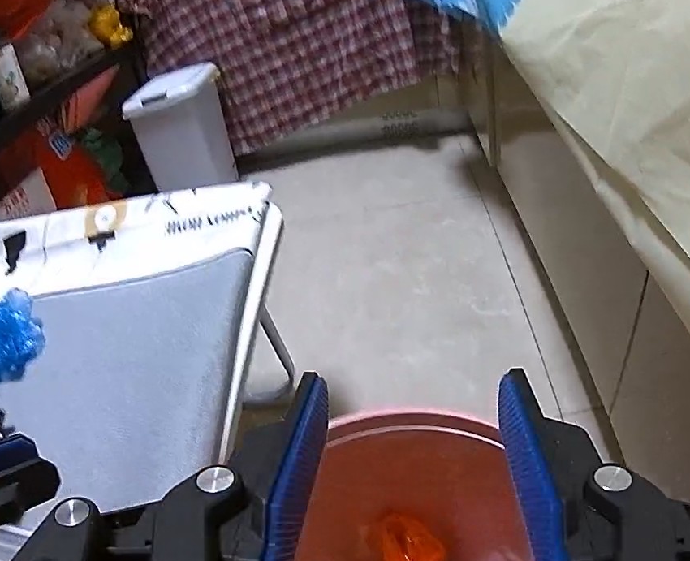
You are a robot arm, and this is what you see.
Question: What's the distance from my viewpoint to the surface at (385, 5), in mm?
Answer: 1030 mm.

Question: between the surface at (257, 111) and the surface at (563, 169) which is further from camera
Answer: I'd go with the surface at (257, 111).

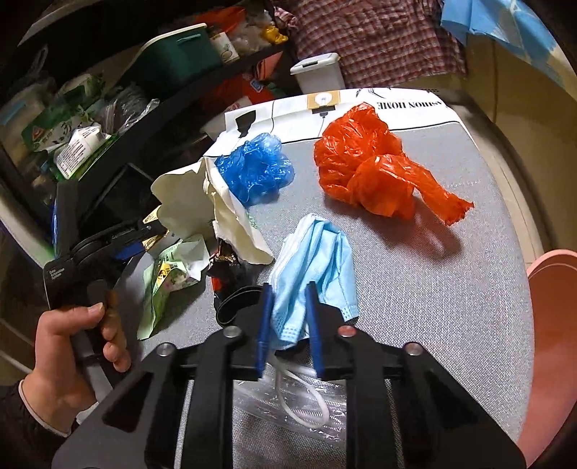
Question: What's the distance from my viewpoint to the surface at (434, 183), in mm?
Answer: 106 mm.

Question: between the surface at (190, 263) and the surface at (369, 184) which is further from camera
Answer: I'd go with the surface at (190, 263).

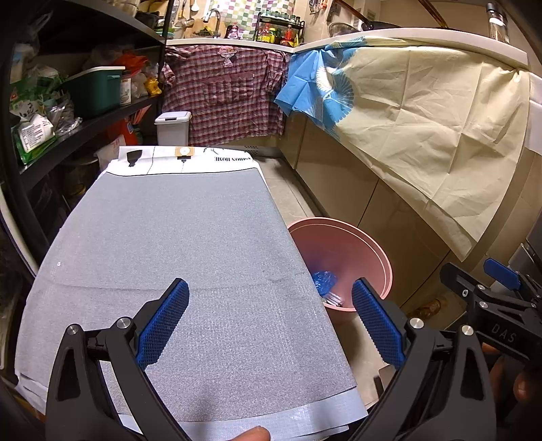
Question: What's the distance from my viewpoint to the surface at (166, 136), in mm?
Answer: 965 mm.

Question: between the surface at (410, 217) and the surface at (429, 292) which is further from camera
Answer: I'd go with the surface at (410, 217).

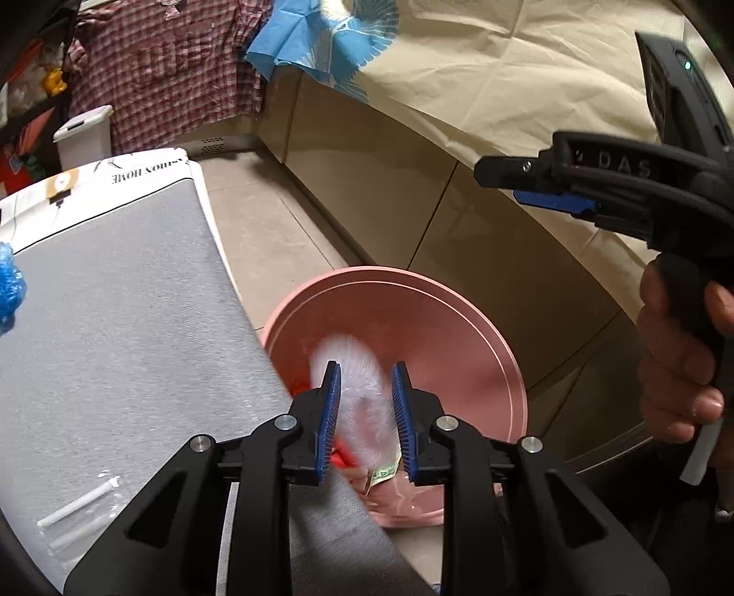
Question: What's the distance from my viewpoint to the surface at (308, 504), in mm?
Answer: 103 mm.

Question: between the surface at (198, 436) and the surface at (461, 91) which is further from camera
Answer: I'd go with the surface at (461, 91).

